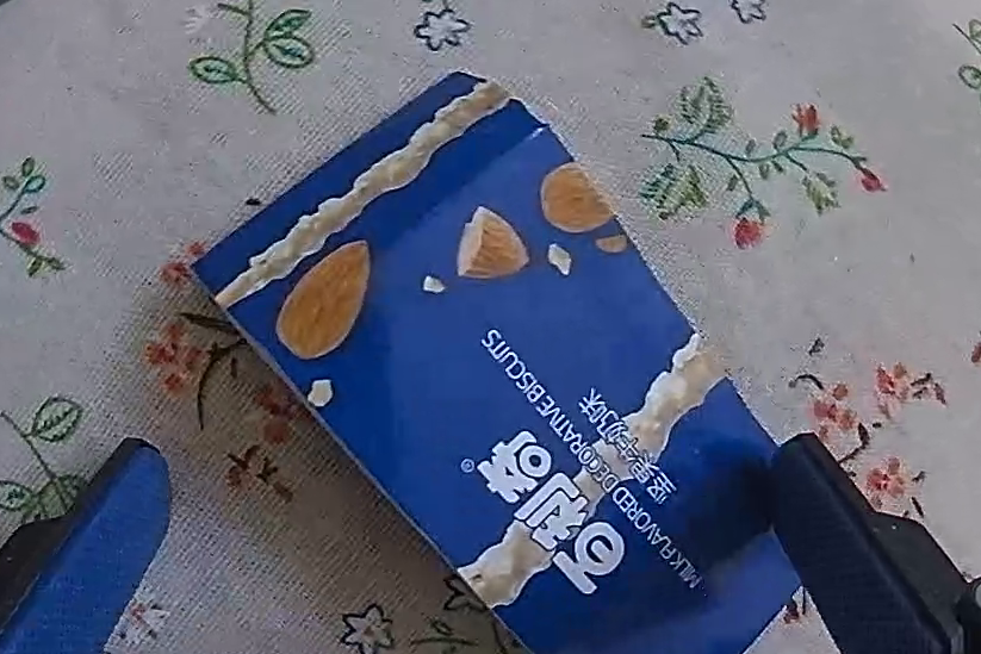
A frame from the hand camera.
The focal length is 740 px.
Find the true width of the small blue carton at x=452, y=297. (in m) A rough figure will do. 0.05 m
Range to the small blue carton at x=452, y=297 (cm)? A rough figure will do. 10 cm
